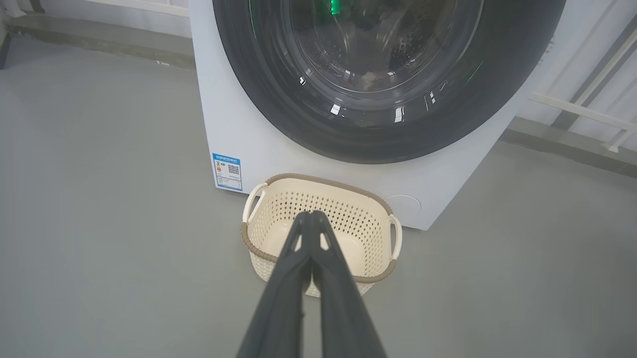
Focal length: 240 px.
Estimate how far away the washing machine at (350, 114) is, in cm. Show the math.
True size ≈ 56.5 cm
Endpoints: (203, 114), (514, 114)
Size in pixels = 514 − 203 = 311 px
Depth = focal length × true size / size in pixels = 240 × 56.5 / 311 = 43.6 cm
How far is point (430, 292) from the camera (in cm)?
51.6
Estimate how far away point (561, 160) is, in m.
1.137
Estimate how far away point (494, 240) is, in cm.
66.1
